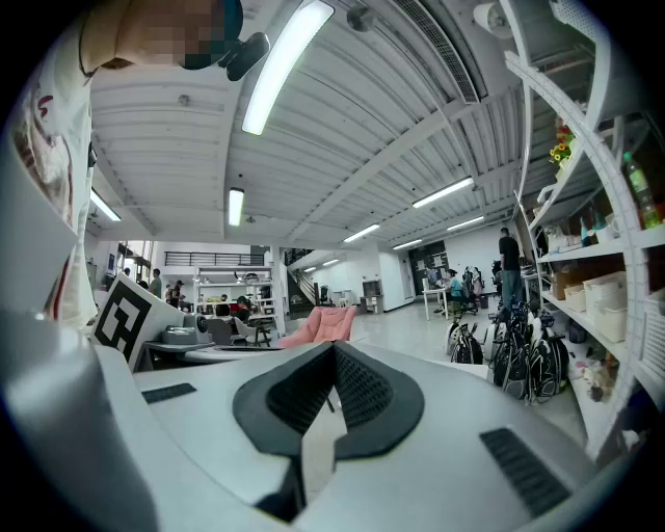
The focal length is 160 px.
Q1. Who's farther from the camera here, the spot at (293, 165) or the spot at (269, 123)? Tell me briefly.
A1. the spot at (293, 165)

Q2. Distance of the spot at (393, 163) relative to the spot at (217, 301) (m)? Tell me briefly.
A2. Around 4.43 m, point to point.

Q3. From the camera, how far is the spot at (433, 151) (m)? Tell me briefly.
A3. Roughly 1.87 m.

Q4. How far does the spot at (433, 151) sit from the spot at (325, 338) (m)? Answer in a sentence.
A4. That's roughly 3.02 m.

Q5. What's the straight distance from the spot at (293, 165) over to the spot at (362, 145) (m)? Answer in a sentence.
A5. I get 1.02 m.

Q6. i need the depth for the spot at (362, 145)
[m] Answer in a sentence.
A6. It's 1.84 m away.

Q7. Quick one: depth of the spot at (217, 301) (m)? Tell me briefly.
A7. Maybe 3.02 m.

